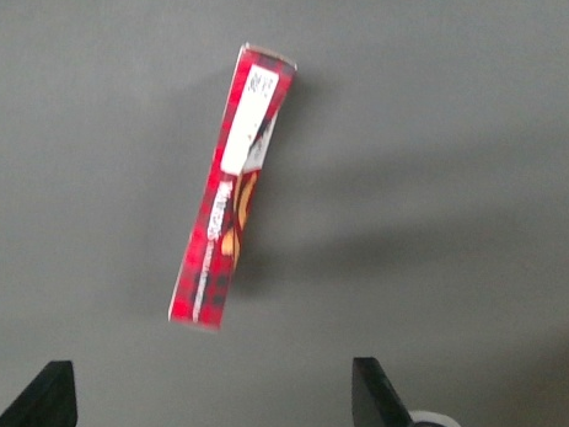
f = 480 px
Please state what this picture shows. The picture shows a narrow red carton with a dark plaid pattern and white label areas lying on a plain grey surface, with dark gripper fingers visible at the lower edge.
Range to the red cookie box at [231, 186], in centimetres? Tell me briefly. Approximately 33.4 cm.
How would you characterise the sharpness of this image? Somewhat blurry.
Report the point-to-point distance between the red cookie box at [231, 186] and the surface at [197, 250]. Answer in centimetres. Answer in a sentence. I get 5.5 cm.
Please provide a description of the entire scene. A slim, red plaid package rests at a slant on an otherwise bare grey surface, casting soft shadows to its right. Two dark gripper fingers enter from the bottom of the frame, and a small part of a white, curved object is visible near the right-hand finger.
